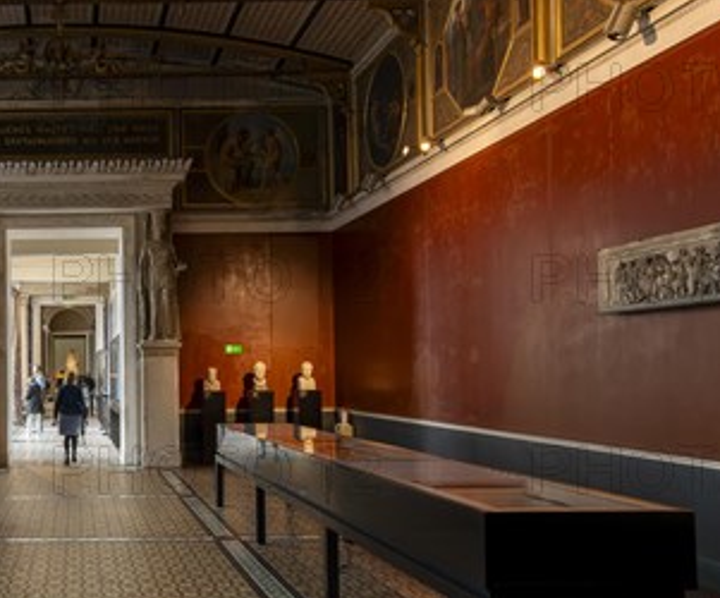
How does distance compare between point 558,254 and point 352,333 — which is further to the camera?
point 352,333

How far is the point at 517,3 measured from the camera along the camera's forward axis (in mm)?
11342

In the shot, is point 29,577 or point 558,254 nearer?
point 29,577

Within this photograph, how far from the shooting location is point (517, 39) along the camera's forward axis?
11295 millimetres

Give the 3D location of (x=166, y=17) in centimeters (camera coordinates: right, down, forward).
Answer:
(-294, -426, 1717)

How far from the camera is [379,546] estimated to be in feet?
20.3

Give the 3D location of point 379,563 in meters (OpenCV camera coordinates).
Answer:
(0.14, 2.08, 9.15)

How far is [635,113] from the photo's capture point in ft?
29.1

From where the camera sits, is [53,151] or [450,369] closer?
[450,369]

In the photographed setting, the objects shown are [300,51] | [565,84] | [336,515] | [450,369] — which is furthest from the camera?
[300,51]

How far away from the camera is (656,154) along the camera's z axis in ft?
28.0

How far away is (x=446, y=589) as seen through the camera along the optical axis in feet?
17.0

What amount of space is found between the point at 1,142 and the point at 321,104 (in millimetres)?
5503

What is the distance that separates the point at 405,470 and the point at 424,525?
1.33 m

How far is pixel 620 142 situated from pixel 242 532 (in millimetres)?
4981

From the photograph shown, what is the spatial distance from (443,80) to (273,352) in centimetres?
732

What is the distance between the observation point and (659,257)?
843cm

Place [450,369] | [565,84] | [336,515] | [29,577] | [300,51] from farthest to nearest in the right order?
[300,51]
[450,369]
[565,84]
[29,577]
[336,515]

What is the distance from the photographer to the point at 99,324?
35.0 m

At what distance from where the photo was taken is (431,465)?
720 cm

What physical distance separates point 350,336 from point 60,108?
630 cm

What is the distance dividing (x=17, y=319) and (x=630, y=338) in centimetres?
2869

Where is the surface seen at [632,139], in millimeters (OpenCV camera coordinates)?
(2077, -1220, 8904)
